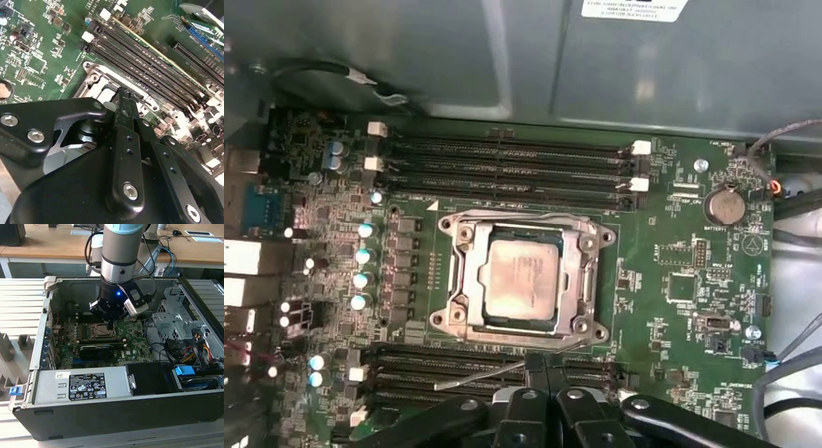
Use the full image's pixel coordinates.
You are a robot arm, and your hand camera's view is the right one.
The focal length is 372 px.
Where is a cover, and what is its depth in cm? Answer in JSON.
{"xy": [571, 270], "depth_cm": 20.8}
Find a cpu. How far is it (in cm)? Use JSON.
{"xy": [520, 276], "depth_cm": 20.7}
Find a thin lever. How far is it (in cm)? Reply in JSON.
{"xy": [482, 375], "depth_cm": 20.9}
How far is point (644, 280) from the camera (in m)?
0.21
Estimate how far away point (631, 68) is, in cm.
15.0
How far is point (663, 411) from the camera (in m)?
0.10
